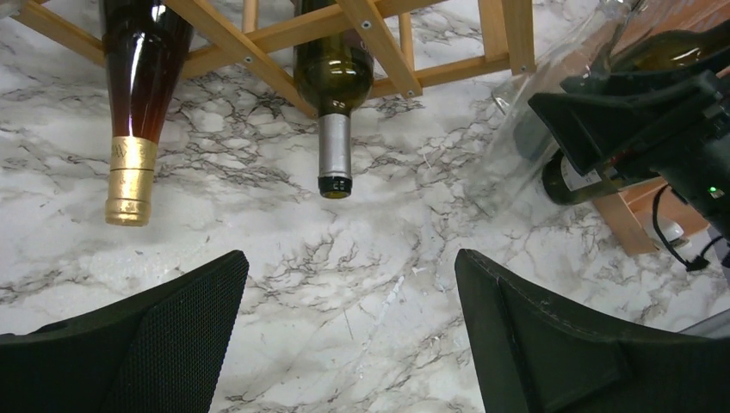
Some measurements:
(1) Compared with the spot now at the image centre, does the wine rack seen at 244,45 slip out of the picture earlier or later when the camera turns right?
Options: later | earlier
Solution: earlier
(2) Which side of the brown bottle seen at 148,33 do I put my fingers on to slide it closer to the gripper, right or left, in the camera view?
Options: right | left
Solution: left
